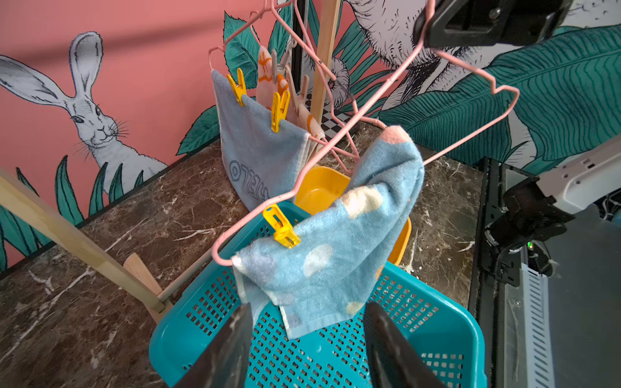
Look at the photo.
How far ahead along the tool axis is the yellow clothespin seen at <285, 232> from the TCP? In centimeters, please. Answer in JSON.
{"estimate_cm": 10}
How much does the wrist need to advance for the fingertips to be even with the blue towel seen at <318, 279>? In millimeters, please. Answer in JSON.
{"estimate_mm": 123}
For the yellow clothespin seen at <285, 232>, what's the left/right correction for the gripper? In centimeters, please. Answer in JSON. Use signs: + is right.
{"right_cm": -2}
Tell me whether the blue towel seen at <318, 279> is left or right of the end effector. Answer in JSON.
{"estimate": "right"}
